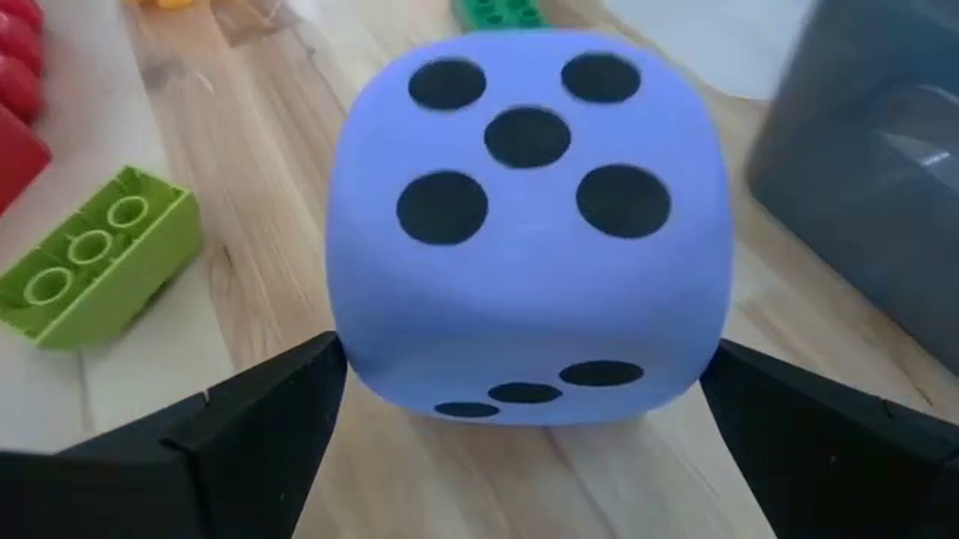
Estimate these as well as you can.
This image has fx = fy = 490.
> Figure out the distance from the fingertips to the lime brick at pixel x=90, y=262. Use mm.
143 millimeters
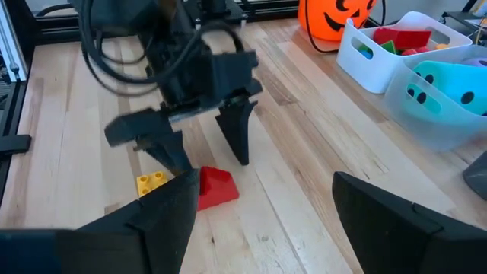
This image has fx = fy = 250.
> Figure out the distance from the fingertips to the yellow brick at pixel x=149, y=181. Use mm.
201 millimeters
